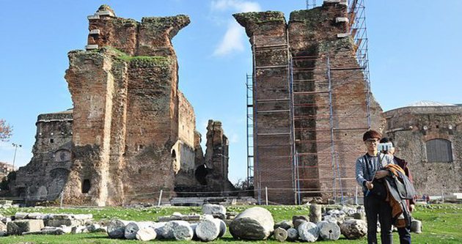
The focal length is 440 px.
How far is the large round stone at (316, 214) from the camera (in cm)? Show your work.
Edge pixels: (315, 204), (315, 223)
Actual size ≈ 38.4 cm
Size in pixels = 223 - 204 = 19 px
Distance from the camera = focal length * actual size / size in pixels = 440 * 38.4 / 19 = 889.3 cm
